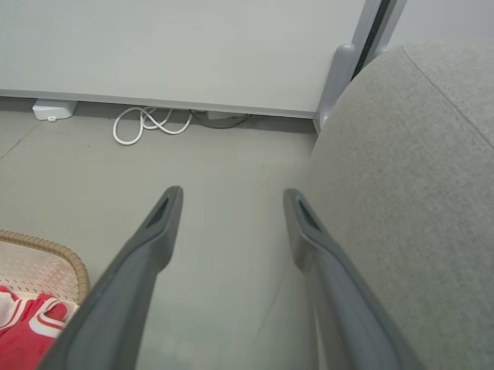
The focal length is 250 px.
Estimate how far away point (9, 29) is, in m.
0.510
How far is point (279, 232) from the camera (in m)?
0.478
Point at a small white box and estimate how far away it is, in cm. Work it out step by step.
Pixel: (54, 108)
Edge pixels: (32, 109), (73, 112)
Size in pixels = √((73 − 32)² + (112 − 109)²) = 41 px
True size ≈ 10.2 cm
Distance from the camera = focal length × true size / size in pixels = 250 × 10.2 / 41 = 62.2 cm
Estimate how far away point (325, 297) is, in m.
0.066
